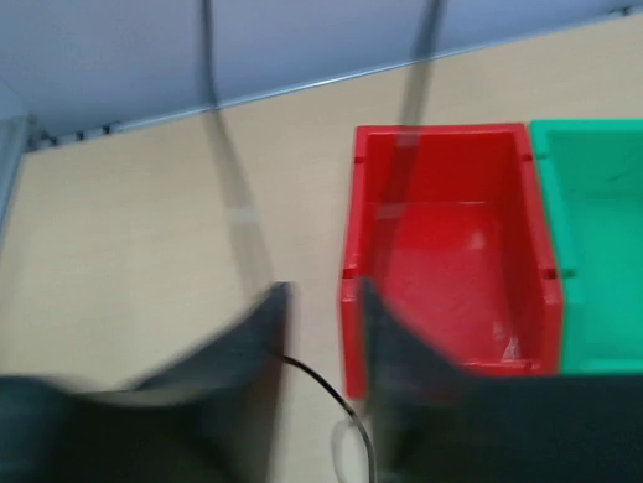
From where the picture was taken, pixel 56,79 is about 52.1 centimeters away.
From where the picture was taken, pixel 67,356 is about 36.9 centimeters away.
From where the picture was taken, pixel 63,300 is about 39.9 centimeters away.
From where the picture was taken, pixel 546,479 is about 3.0 centimeters away.
